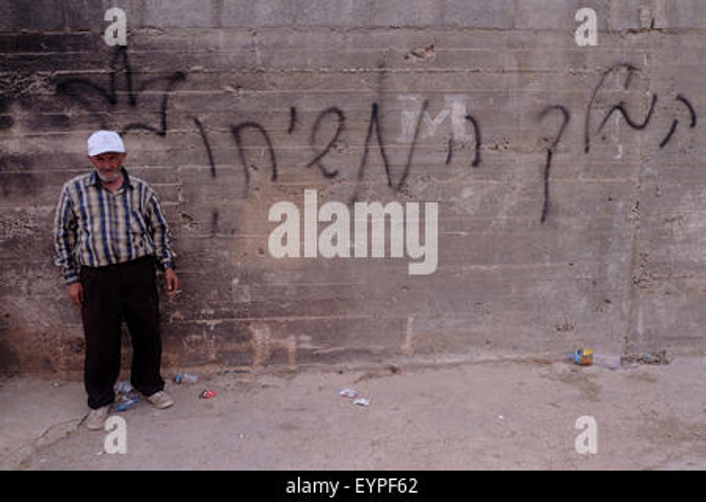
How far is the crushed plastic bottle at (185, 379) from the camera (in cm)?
397.5
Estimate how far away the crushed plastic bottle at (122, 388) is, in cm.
383.0
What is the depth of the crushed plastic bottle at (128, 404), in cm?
365.0
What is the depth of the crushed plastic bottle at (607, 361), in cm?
424.2
